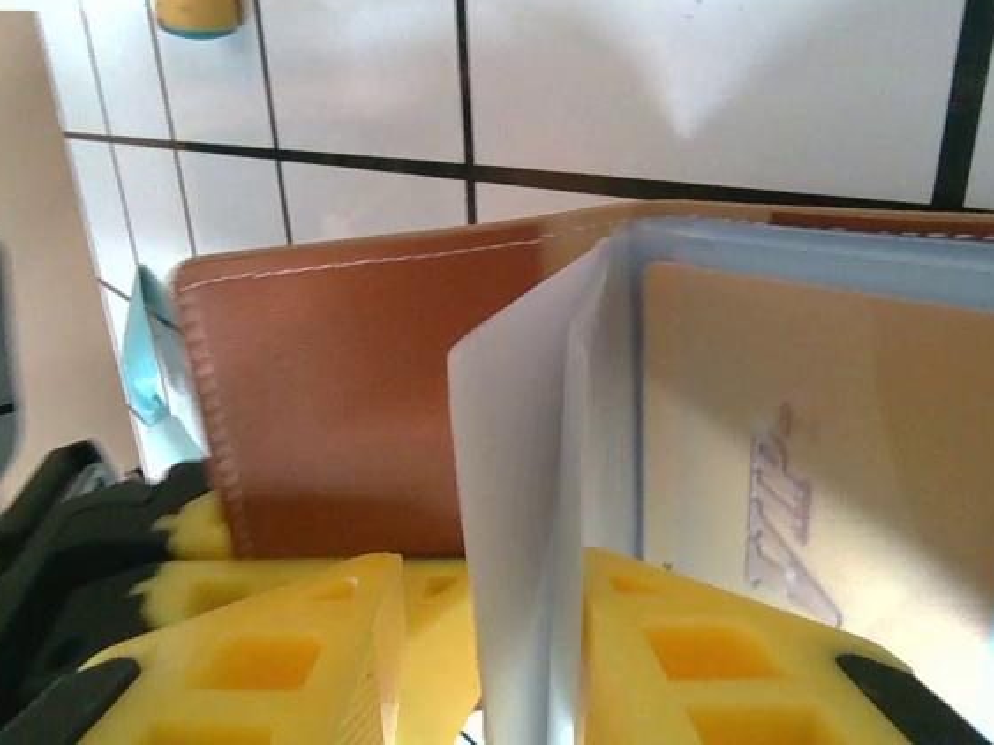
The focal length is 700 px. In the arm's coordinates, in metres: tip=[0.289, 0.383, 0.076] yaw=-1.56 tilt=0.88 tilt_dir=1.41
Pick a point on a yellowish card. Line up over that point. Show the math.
Yellowish card: pixel (786, 428)
Where the gripper would land: (715, 447)
Offset right in the image ≈ 0.012 m
Offset up in the image ≈ 0.009 m
Image right, in the arm's axes = (cos(yaw), sin(yaw)) = (cos(-1.56), sin(-1.56)) = (0.011, -1.000)
Image up, in the arm's axes = (-sin(yaw), cos(yaw)) = (1.000, 0.011)
Move = offset right * image right + offset up * image up = 0.012 * (0.011, -1.000) + 0.009 * (1.000, 0.011) = (0.009, -0.012) m
New position = tip + move = (0.289, 0.383) + (0.009, -0.012) = (0.298, 0.371) m
Length of the move = sqrt(0.009^2 + (-0.012)^2) = 0.015 m
Lined up before the move (within 0.02 m)? 0.015 < 0.02, so yes
